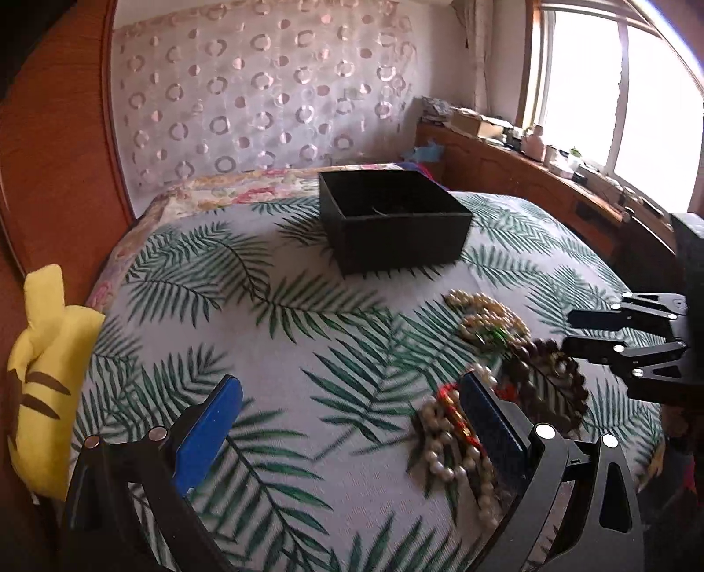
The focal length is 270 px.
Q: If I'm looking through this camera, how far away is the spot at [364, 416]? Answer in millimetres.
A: 149 mm.
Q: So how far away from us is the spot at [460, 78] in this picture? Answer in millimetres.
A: 1565 mm.
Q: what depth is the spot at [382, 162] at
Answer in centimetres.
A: 205.8 cm.
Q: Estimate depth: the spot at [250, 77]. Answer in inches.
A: 51.4 in.
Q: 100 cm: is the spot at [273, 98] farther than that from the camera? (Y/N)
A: Y.
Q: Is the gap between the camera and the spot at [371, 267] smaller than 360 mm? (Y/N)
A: Y.
